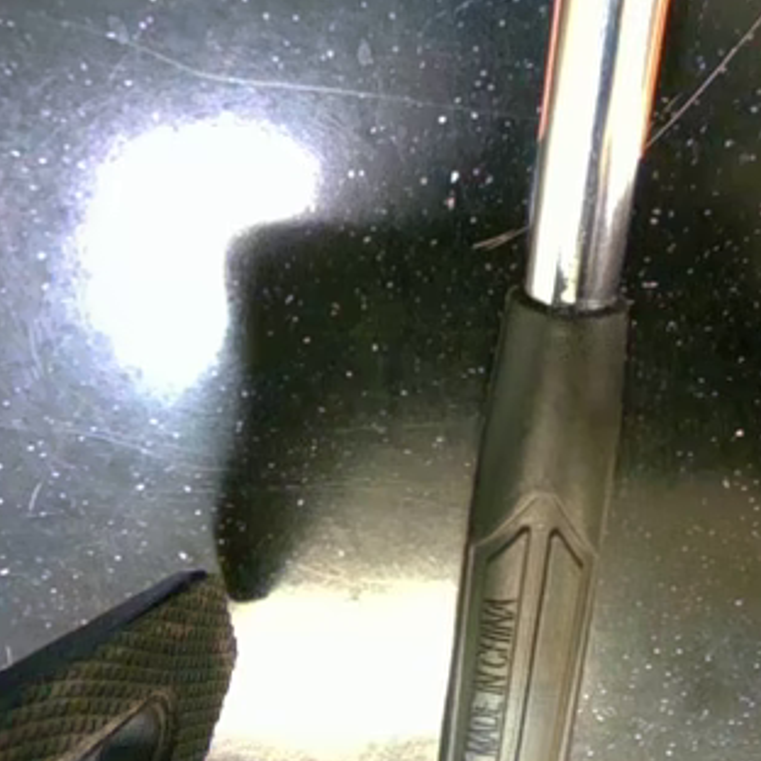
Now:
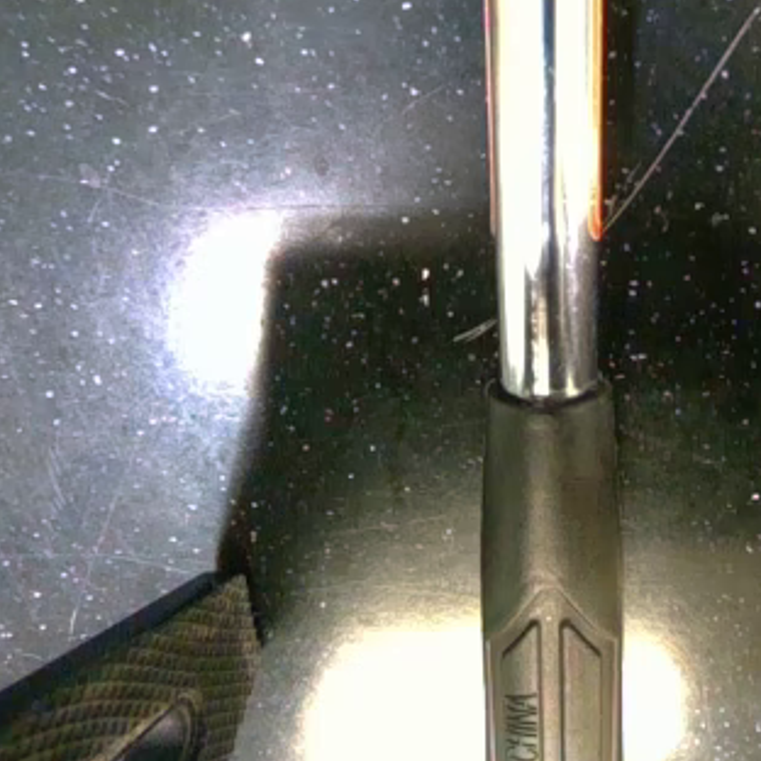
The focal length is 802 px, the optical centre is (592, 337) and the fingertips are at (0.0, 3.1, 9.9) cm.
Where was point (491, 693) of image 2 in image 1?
[468, 598]
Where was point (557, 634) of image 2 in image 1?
[546, 542]
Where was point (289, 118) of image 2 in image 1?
out of view
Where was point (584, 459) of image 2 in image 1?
[598, 372]
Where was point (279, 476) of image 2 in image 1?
[274, 367]
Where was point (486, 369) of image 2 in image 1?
[501, 280]
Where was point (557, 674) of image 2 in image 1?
[539, 582]
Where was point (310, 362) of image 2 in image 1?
[325, 252]
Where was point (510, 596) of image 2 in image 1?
[505, 501]
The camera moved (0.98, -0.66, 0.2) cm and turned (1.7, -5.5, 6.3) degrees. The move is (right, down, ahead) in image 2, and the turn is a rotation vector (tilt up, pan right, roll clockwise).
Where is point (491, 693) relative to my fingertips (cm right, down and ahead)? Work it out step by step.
Match in image 1: (468, 598)
Lens distortion: small
Without the rotation = (468, 598) rotated by (-1.7, 5.5, -6.3) degrees = (576, 630)
Shift in x = 576 - 491 = 85 px
Pixels from centre = 576 - 592 = -16 px
Depth = (focal length * move right - pixels from centre * move ahead) / shift = (802 * 0.98 - (-16) * 0.2) / 85 = (785.96 - (-3.2)) / 85 = 789.16 / 85 = 9.3 cm
Right of the camera = (x - centre x) * depth / focal length = (491 - 592) * 9.3 / 802 = -1.2 cm
Down from the camera = (y - centre y) * depth / focal length = (693 - 337) * 9.3 / 802 = 4.1 cm
Offset = (right, down, depth) - fingertips = (-1.2, 4.1, 9.3) - (0.0, 3.1, 9.9) = (-1.2, 1.0, -0.6) cm
Between the fingers? yes
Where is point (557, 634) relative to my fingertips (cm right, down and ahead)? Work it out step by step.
Match in image 1: (546, 542)
Lens distortion: small
Without the rotation = (546, 542) rotated by (-1.7, 5.5, -6.3) degrees = (647, 567)
Shift in x = 647 - 557 = 90 px
Pixels from centre = 647 - 592 = 55 px
Depth = (focal length * move right - pixels from centre * move ahead) / shift = (802 * 0.98 - 55 * 0.2) / 90 = (785.96 - 11) / 90 = 774.96 / 90 = 8.6 cm
Right of the camera = (x - centre x) * depth / focal length = (557 - 592) * 8.6 / 802 = -0.4 cm
Down from the camera = (y - centre y) * depth / focal length = (634 - 337) * 8.6 / 802 = 3.2 cm
Offset = (right, down, depth) - fingertips = (-0.4, 3.2, 8.6) - (0.0, 3.1, 9.9) = (-0.4, 0.1, -1.3) cm
Between the fingers? yes
